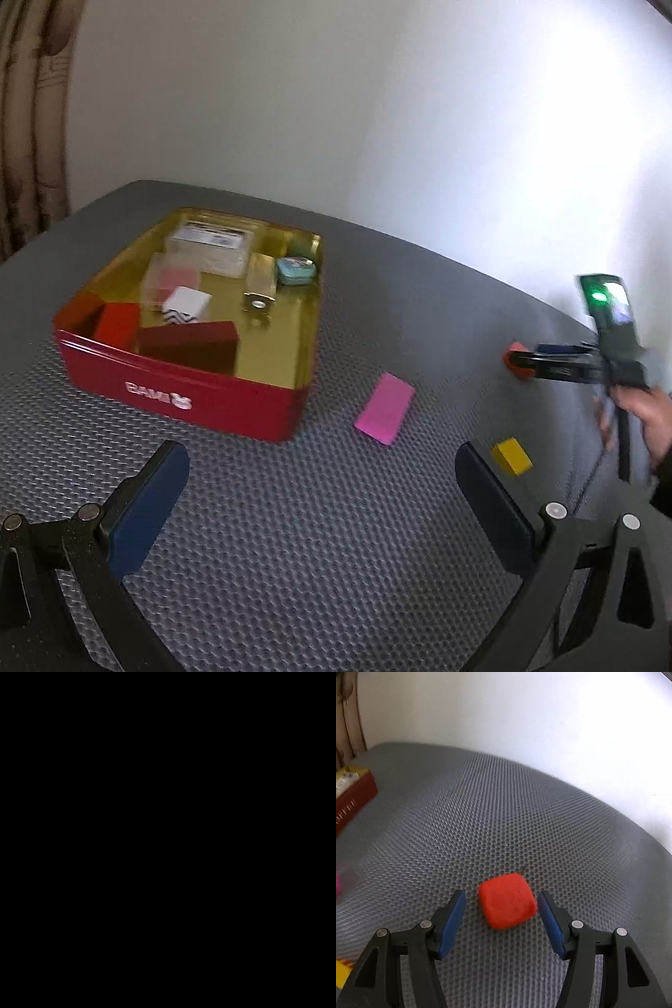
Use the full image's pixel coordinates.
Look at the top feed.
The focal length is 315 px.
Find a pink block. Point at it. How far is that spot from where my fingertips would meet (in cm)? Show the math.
Where the fingertips would meet: pixel (321, 432), depth ≈ 13.1 cm
Pink block: pixel (385, 409), depth ≈ 22.5 cm
Ahead = object depth - fingertip depth = 22.5 - 13.1 = 9.4 cm
Right of the fingertips ≈ 4.6 cm
Down from the fingertips ≈ 0.8 cm
Straight-line distance = sqrt(ahead^2 + right^2 + down^2) = sqrt(9.4^2 + 4.6^2 + 0.8^2) = 10.5 cm
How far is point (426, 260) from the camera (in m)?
0.48
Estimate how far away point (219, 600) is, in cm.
11.7
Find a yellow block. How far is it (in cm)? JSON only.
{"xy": [512, 456], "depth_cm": 22.4}
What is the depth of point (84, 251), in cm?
28.5
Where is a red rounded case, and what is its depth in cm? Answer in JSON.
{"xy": [521, 373], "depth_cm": 32.0}
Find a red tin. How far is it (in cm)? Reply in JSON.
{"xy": [242, 401], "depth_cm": 16.7}
